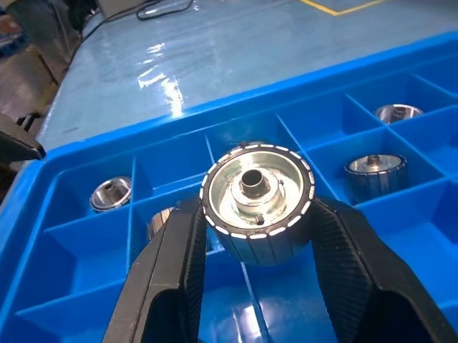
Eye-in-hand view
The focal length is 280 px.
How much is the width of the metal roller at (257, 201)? 3.4 cm
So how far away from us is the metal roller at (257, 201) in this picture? 8.6 cm
